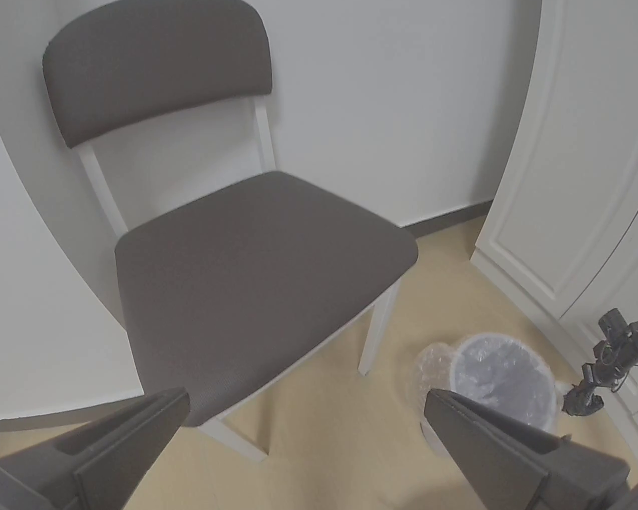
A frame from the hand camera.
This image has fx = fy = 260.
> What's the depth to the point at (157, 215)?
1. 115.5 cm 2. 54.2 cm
2
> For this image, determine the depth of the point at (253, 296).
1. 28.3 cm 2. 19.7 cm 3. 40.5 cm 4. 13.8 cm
1
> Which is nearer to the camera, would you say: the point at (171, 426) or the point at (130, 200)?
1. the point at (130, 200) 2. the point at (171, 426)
2
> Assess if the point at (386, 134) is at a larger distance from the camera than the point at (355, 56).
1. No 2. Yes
2
